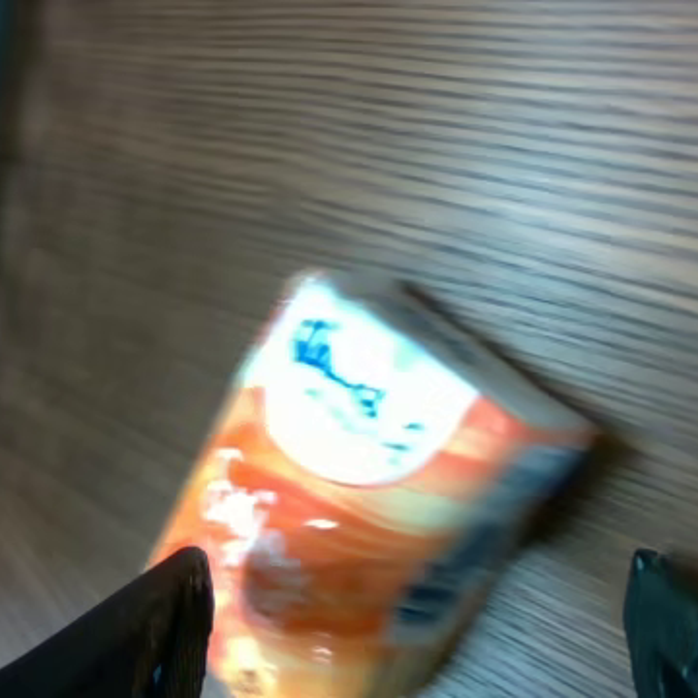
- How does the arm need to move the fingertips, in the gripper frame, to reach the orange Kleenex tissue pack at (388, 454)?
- Left by 0.2 inches, then up by 0.8 inches, then forward by 0.2 inches
